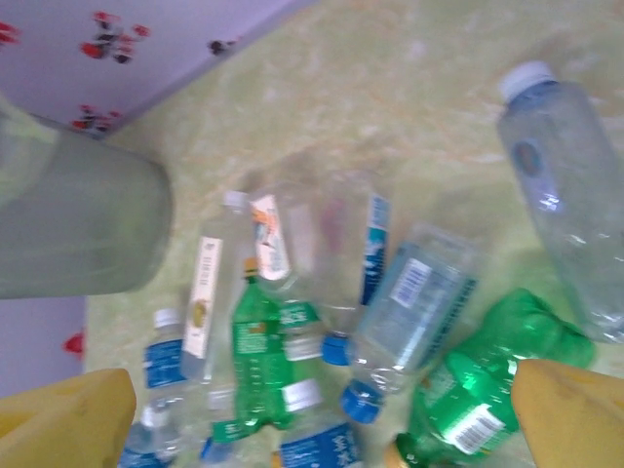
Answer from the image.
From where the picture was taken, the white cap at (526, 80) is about 252 millimetres away.
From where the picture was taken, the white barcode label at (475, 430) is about 229 millimetres away.
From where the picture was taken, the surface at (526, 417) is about 87 millimetres away.
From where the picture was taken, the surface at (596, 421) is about 66 millimetres away.
